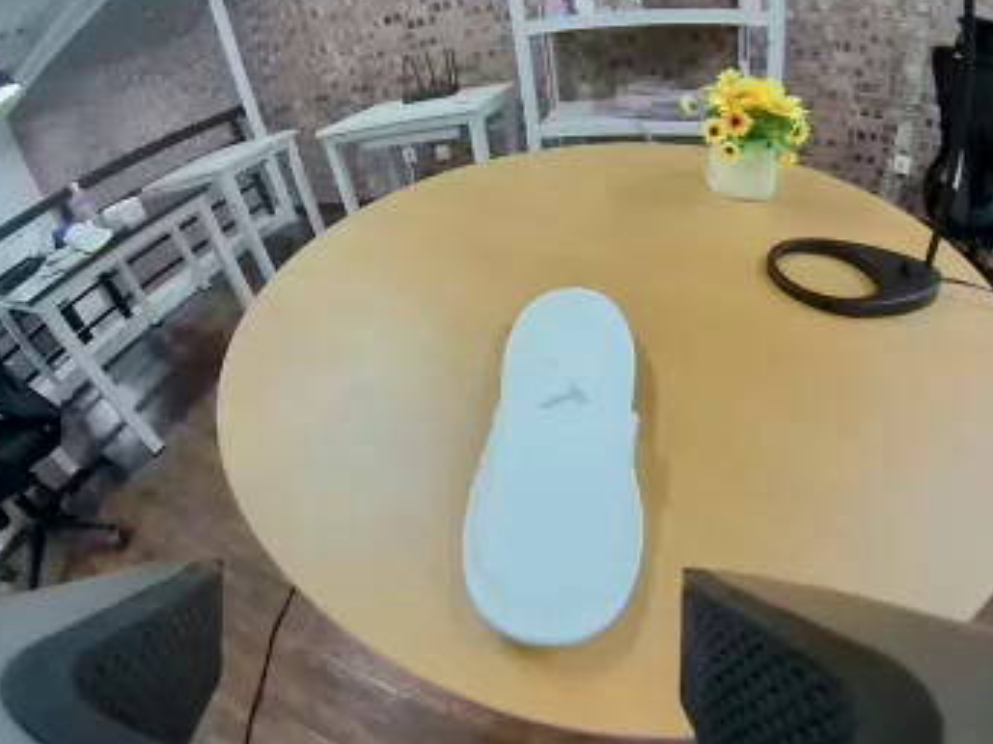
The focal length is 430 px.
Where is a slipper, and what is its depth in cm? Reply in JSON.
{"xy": [560, 461], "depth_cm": 27.0}
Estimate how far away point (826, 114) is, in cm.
163.9
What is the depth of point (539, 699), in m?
0.19
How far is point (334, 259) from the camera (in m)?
0.65
